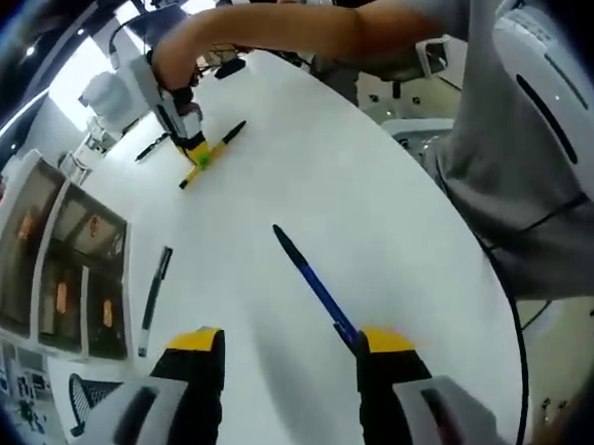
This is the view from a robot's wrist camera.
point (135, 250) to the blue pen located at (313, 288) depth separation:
9.3 centimetres.
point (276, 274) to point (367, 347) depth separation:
10.2 centimetres.
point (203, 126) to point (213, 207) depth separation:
11.4 centimetres.
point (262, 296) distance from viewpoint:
18.0 centimetres.
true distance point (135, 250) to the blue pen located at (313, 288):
27.5 centimetres.
